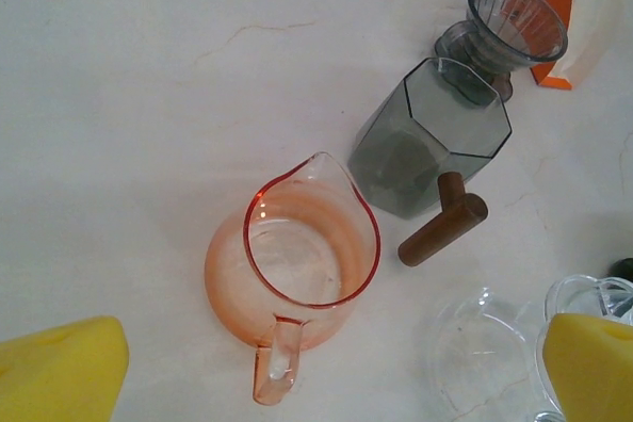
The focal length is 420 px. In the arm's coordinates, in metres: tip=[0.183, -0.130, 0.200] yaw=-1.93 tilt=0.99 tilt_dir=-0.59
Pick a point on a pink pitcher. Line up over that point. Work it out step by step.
Pink pitcher: at (295, 266)
Spot straight below the gripper: (233, 382)
Gap right in the image ≈ 0.036 m
Gap up in the image ≈ 0.075 m
Image right, in the arm's axes = (cos(yaw), sin(yaw)) = (cos(-1.93), sin(-1.93)) = (-0.352, -0.936)
Image up, in the arm's axes = (-sin(yaw), cos(yaw)) = (0.936, -0.352)
Move = gap right × image right + gap up × image up = 0.036 × (-0.352, -0.936) + 0.075 × (0.936, -0.352) = (0.058, -0.060) m
New position = tip + move = (0.183, -0.130) + (0.058, -0.060) = (0.241, -0.190) m
Distance to move = √(0.058² + (-0.060)²) = 0.083 m
Lined up to begin with (within 0.02 m)? 0.083 ≥ 0.02, so no
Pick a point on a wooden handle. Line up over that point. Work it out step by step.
Wooden handle: at (442, 232)
Spot straight below the gripper: (233, 382)
Gap right in the image ≈ 0.115 m
Gap up in the image ≈ 0.085 m
Image right, in the arm's axes = (cos(yaw), sin(yaw)) = (cos(-1.93), sin(-1.93)) = (-0.352, -0.936)
Image up, in the arm's axes = (-sin(yaw), cos(yaw)) = (0.936, -0.352)
Move = gap right × image right + gap up × image up = 0.115 × (-0.352, -0.936) + 0.085 × (0.936, -0.352) = (0.039, -0.138) m
New position = tip + move = (0.183, -0.130) + (0.039, -0.138) = (0.222, -0.268) m
Distance to move = √(0.039² + (-0.138)²) = 0.143 m
Lined up to begin with (within 0.02 m)? 0.143 ≥ 0.02, so no
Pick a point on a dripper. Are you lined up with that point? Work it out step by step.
Dripper: at (516, 21)
Spot straight below the gripper: (233, 382)
Gap right in the image ≈ 0.238 m
Gap up in the image ≈ 0.327 m
Image right, in the arm's axes = (cos(yaw), sin(yaw)) = (cos(-1.93), sin(-1.93)) = (-0.352, -0.936)
Image up, in the arm's axes = (-sin(yaw), cos(yaw)) = (0.936, -0.352)
Move = gap right × image right + gap up × image up = 0.238 × (-0.352, -0.936) + 0.327 × (0.936, -0.352) = (0.222, -0.338) m
New position = tip + move = (0.183, -0.130) + (0.222, -0.338) = (0.405, -0.468) m
Distance to move = √(0.222² + (-0.338)²) = 0.404 m
Lined up (within 0.02 m)? 0.404 ≥ 0.02, so no
